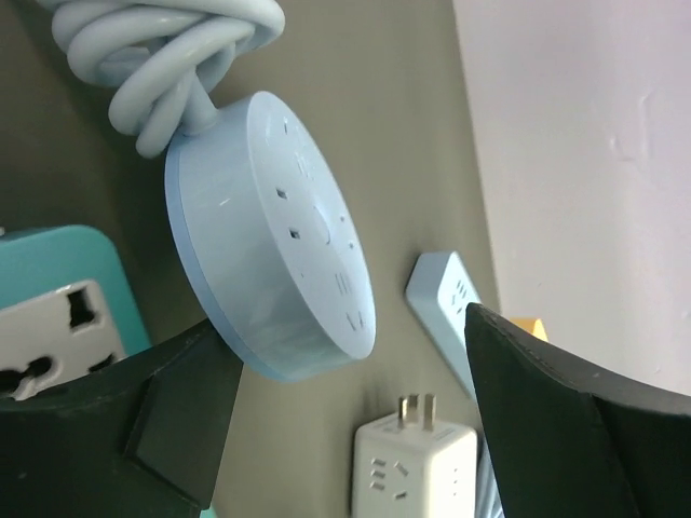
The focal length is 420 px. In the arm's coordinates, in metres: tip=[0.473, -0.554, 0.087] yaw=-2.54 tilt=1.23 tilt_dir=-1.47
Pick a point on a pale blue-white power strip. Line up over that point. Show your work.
Pale blue-white power strip: pixel (439, 291)
Going straight down, the gripper lands at: (353, 313)
Error right in the image ~ 0.141 m
Error up in the image ~ 0.011 m
Image right, in the arm's axes = (cos(yaw), sin(yaw)) = (cos(-2.54), sin(-2.54)) = (-0.824, -0.566)
Image up, in the arm's axes = (-sin(yaw), cos(yaw)) = (0.566, -0.824)
Move = error right * image right + error up * image up = 0.141 * (-0.824, -0.566) + 0.011 * (0.566, -0.824) = (-0.110, -0.089) m
Goal = tip + move = (0.473, -0.554) + (-0.110, -0.089) = (0.363, -0.643) m
Distance to move = sqrt((-0.110)**2 + (-0.089)**2) = 0.141 m
Already lined up (within 0.02 m)? 0.141 >= 0.02, so no
